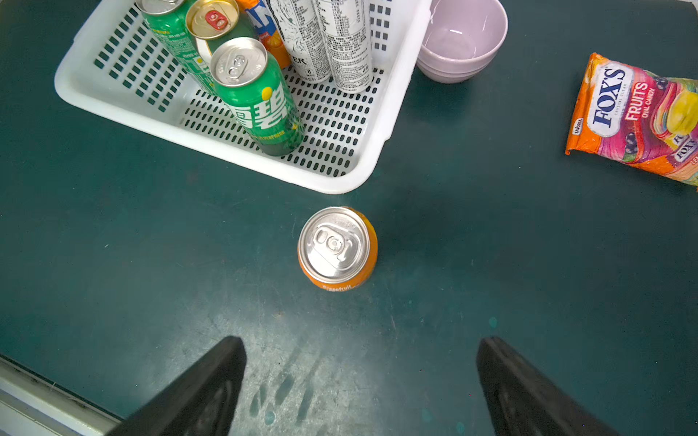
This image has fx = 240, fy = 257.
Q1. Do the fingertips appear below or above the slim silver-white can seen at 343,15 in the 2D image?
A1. In the 2D image, the fingertips are below the slim silver-white can seen at 343,15.

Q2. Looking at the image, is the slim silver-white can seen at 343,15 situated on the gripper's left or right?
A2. My answer: left.

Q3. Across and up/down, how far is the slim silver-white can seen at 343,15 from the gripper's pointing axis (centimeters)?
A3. You'd move 1.5 cm left and 14.3 cm up.

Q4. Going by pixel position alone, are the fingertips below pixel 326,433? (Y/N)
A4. N.

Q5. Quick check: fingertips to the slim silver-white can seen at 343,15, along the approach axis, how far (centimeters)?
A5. Close to 23.5 cm.

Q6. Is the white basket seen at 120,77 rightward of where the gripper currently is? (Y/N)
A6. N.

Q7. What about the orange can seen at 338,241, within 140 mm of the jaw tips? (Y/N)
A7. Y.

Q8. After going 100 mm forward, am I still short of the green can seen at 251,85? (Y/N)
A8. Y.

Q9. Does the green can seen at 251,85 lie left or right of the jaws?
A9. Left, no doubt.

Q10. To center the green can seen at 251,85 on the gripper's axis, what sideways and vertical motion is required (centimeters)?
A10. Move the gripper 9.8 cm left and 8.6 cm up.

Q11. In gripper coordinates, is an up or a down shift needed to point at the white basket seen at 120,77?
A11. It's up in the gripper's frame.

